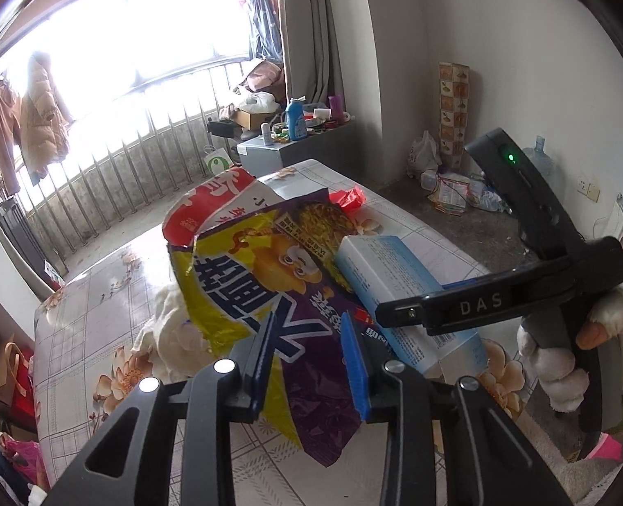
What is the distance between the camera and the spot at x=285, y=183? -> Maybe 491 millimetres.
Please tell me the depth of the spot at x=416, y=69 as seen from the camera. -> 1143 millimetres.
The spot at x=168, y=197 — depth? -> 1886 millimetres from the camera.
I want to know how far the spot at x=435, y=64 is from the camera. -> It's about 1155 millimetres away.
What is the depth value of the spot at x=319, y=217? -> I'd estimate 245 millimetres.
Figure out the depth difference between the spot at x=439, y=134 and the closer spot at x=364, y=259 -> That's about 1139 millimetres.
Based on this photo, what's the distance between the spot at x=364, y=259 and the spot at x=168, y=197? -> approx 2174 millimetres
